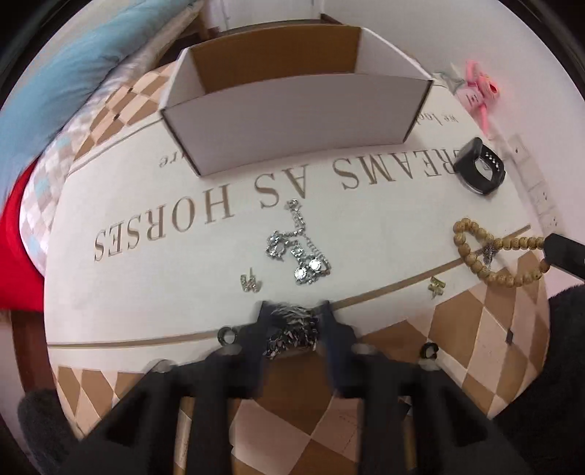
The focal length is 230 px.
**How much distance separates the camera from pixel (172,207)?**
15.4 cm.

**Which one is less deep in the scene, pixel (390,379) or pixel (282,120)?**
Pixel (390,379).

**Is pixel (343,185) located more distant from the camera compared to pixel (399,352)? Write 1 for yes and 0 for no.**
1

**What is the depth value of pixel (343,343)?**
8.5 cm.

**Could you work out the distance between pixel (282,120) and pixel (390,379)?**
14.9 cm.

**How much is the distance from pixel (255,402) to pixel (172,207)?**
15.0 cm.

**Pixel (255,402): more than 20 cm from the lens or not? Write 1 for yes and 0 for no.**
0

